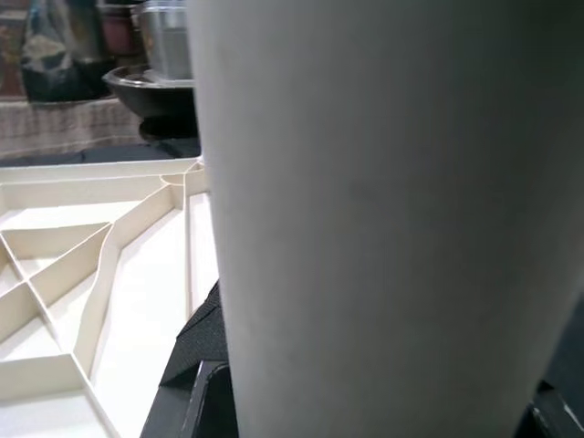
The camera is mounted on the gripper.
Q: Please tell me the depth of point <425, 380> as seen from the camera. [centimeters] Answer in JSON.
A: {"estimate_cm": 5.4}
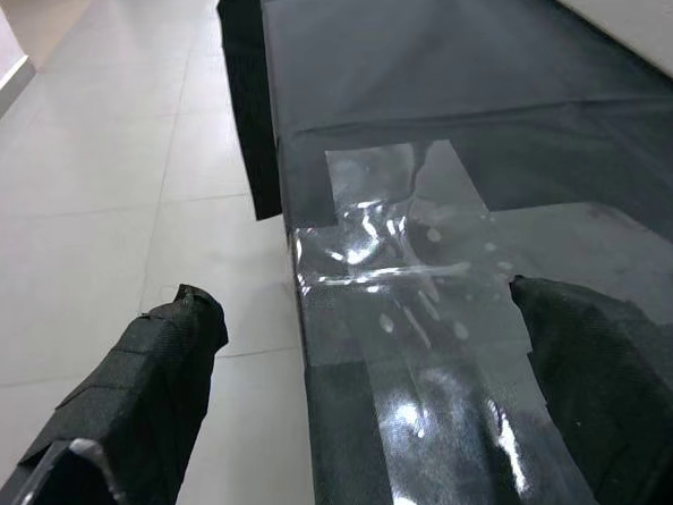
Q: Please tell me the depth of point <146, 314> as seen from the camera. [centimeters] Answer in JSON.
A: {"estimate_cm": 8.4}
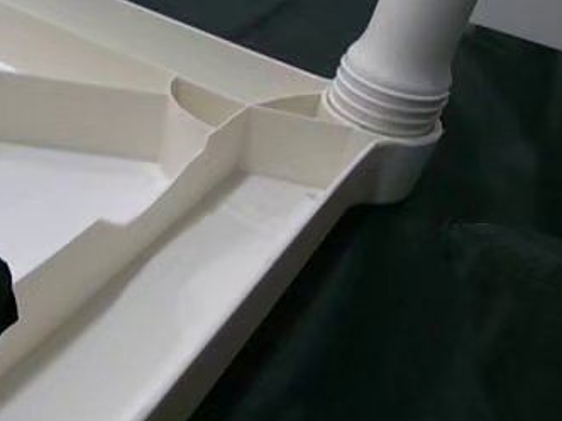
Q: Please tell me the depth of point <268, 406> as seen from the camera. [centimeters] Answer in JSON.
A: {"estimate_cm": 20.1}
